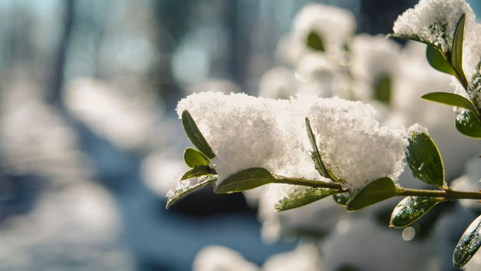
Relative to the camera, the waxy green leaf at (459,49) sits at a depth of 17.8 cm.
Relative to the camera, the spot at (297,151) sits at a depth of 18.2 cm.
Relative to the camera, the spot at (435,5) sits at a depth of 18.3 cm.
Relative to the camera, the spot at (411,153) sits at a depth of 18.6 cm.
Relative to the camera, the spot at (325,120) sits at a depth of 17.3 cm.
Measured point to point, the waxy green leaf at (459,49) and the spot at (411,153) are 3.3 cm apart.
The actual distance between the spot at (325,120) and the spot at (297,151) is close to 1.5 cm.
